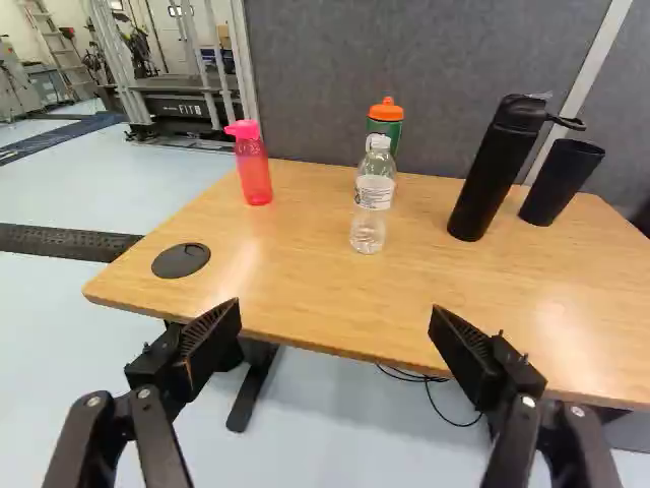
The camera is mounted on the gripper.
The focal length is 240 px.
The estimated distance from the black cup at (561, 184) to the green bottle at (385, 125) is 37.9 centimetres.
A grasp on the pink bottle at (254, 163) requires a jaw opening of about 7.0 centimetres.
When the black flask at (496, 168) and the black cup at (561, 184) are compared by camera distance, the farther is the black cup.
